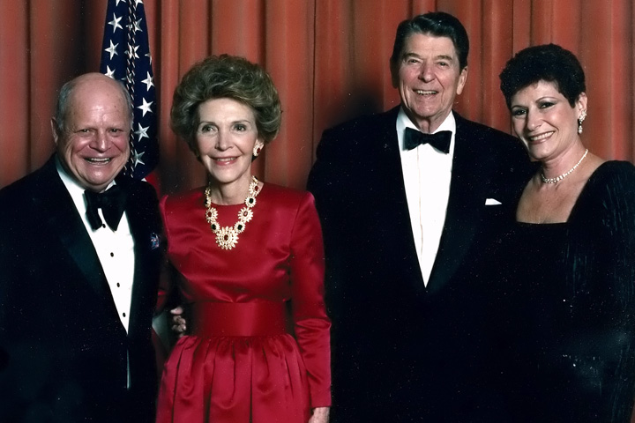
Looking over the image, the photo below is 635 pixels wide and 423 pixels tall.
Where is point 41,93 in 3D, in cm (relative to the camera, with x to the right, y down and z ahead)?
(-135, -58, 374)

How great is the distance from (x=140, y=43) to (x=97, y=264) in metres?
1.33

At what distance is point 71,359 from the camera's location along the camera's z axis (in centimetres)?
241

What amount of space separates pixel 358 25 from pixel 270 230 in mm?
1724

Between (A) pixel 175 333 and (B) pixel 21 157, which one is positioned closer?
(A) pixel 175 333

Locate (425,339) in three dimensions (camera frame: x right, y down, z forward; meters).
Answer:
(0.39, 0.47, 2.78)

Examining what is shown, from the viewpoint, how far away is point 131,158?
3236 millimetres

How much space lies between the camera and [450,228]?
2768 mm

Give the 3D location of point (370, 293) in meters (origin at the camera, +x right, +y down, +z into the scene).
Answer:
(0.20, 0.31, 2.84)

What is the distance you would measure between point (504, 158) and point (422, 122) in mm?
342

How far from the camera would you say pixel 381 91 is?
382 centimetres

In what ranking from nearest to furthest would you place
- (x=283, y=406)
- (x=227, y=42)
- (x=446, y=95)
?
(x=283, y=406), (x=446, y=95), (x=227, y=42)

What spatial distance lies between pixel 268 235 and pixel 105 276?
532 millimetres

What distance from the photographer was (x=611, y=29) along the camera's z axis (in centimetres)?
382

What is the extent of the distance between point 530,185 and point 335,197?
71cm

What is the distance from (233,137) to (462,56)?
3.46 ft

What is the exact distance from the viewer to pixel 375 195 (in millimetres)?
2842

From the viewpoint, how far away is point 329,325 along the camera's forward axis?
98.6 inches

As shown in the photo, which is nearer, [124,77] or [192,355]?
[192,355]

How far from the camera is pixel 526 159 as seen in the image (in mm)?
2939

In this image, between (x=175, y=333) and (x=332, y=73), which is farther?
(x=332, y=73)

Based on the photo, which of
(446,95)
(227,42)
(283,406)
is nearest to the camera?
(283,406)

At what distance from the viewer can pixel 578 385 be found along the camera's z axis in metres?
2.50
